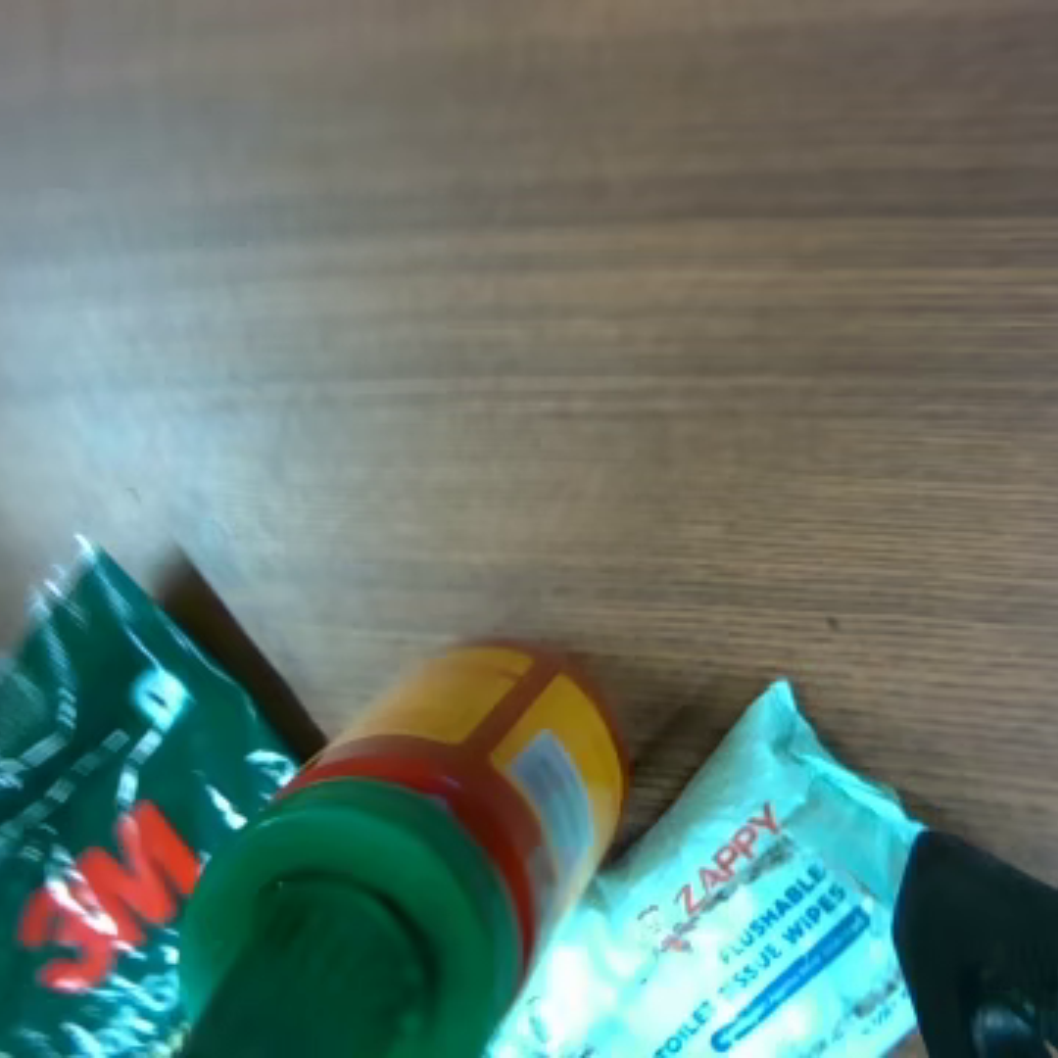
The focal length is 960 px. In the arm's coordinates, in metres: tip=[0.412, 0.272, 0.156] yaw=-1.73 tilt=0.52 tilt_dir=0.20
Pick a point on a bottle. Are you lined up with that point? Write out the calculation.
Bottle: at (392, 886)
Where the gripper would land: (541, 723)
Error right in the image ≈ -0.016 m
Error up in the image ≈ -0.016 m
Image right, in the arm's axes = (cos(yaw), sin(yaw)) = (cos(-1.73), sin(-1.73)) = (-0.159, -0.987)
Image up, in the arm's axes = (-sin(yaw), cos(yaw)) = (0.987, -0.159)
Move = error right · image right + error up · image up = -0.016 · (-0.159, -0.987) + (-0.016) · (0.987, -0.159) = (-0.013, 0.018) m
New position = tip + move = (0.412, 0.272) + (-0.013, 0.018) = (0.399, 0.290) m
Distance to move = √((-0.013)² + 0.018²) = 0.022 m
Lined up (within 0.02 m)? 0.022 ≥ 0.02, so no
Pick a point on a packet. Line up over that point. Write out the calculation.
Packet: at (104, 759)
Where the gripper would land: (541, 723)
Error right in the image ≈ -0.130 m
Error up in the image ≈ -0.022 m
Image right, in the arm's axes = (cos(yaw), sin(yaw)) = (cos(-1.73), sin(-1.73)) = (-0.159, -0.987)
Image up, in the arm's axes = (-sin(yaw), cos(yaw)) = (0.987, -0.159)
Move = error right · image right + error up · image up = -0.130 · (-0.159, -0.987) + (-0.022) · (0.987, -0.159) = (-0.001, 0.132) m
New position = tip + move = (0.412, 0.272) + (-0.001, 0.132) = (0.411, 0.404) m
Distance to move = √((-0.001)² + 0.132²) = 0.132 m
Lined up already (within 0.02 m)? 0.132 ≥ 0.02, so no
